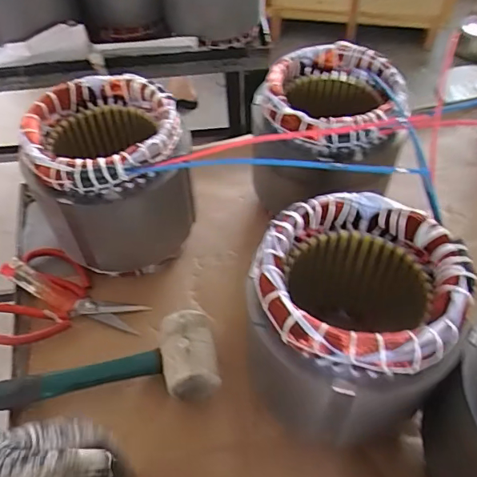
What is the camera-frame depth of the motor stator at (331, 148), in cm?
51.0
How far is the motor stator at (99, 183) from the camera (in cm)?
47.9
